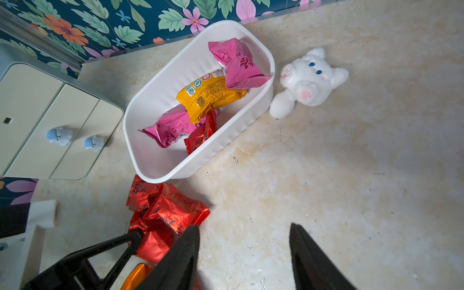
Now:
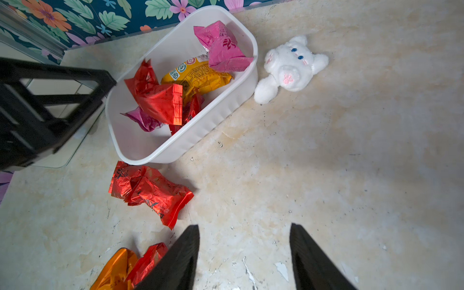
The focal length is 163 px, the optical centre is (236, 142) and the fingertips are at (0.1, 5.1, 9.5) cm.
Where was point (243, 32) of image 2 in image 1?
[259, 47]
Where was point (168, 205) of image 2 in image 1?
[185, 223]
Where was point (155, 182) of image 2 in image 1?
[173, 199]
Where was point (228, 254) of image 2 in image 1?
[246, 274]
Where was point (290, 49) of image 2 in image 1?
[308, 64]
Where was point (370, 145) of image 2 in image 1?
[396, 164]
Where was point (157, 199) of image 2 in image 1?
[174, 217]
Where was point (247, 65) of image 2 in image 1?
[264, 82]
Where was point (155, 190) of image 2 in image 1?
[172, 208]
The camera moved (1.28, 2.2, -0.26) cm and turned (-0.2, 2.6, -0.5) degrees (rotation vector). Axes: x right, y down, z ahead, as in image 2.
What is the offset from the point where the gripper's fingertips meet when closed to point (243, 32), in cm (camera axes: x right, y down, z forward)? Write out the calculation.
In image 1: (259, 47)
Lens distortion: small
Corrected for the turn = (259, 47) rotated by (0.2, -2.6, 0.5) degrees = (252, 47)
Shift in y = 47 − 32 = 15 px
Pixels from centre = 47 − 142 = -95 px
Depth = (focal length × move down − pixels from centre × move ahead) / shift = (163 × 2.2 − (-95) × (-0.26)) / 15 = (358.6 − 24.7) / 15 = 333.9 / 15 = 22.3 cm
Right of the camera ≈ 0.9 cm
Down from the camera ≈ -14.1 cm
Offset = (right, down, depth) − fingertips = (0.9, -14.1, 22.3) − (0.1, 5.1, 9.5) = (0.8, -19.2, 12.8) cm
Between the fingers? no
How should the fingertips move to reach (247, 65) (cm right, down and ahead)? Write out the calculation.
In image 1: (264, 82)
Lens distortion: small
Corrected for the turn = (264, 82) rotated by (0.2, -2.6, 0.5) degrees = (257, 82)
Shift in y = 82 − 65 = 17 px
Pixels from centre = 82 − 142 = -60 px
Depth = (focal length × move down − pixels from centre × move ahead) / shift = (163 × 2.2 − (-60) × (-0.26)) / 17 = (358.6 − 15.6) / 17 = 343 / 17 = 20.2 cm
Right of the camera ≈ 1.3 cm
Down from the camera ≈ -8.9 cm
Offset = (right, down, depth) − fingertips = (1.3, -8.9, 20.2) − (0.1, 5.1, 9.5) = (1.2, -14.0, 10.7) cm
Between the fingers? no
